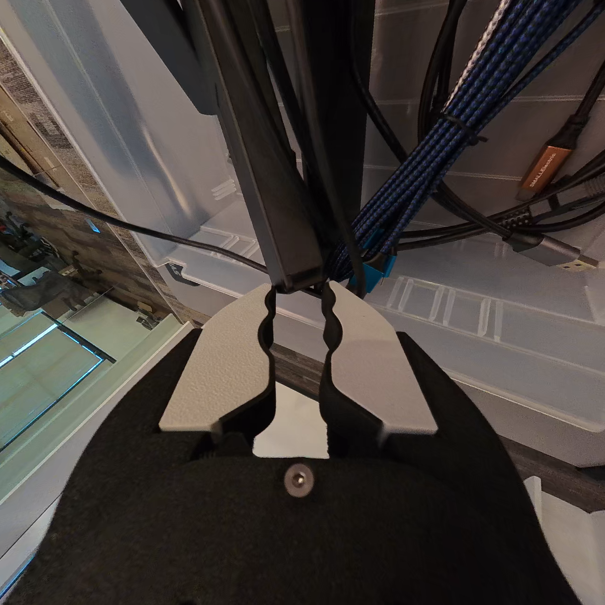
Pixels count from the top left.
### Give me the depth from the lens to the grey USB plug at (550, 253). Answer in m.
0.133 m

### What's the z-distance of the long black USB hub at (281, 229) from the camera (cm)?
11.3 cm

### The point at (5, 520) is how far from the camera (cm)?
204.9 cm

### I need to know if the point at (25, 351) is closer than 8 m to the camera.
yes

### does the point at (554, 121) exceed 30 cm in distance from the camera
no

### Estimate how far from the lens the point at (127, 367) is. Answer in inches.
115.2 in

